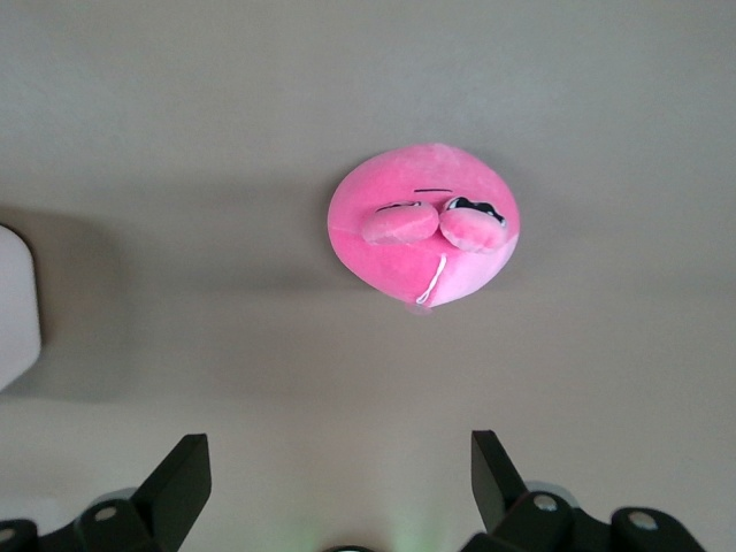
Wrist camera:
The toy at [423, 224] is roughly 163 millimetres across.
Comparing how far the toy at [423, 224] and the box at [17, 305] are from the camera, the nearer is the toy.
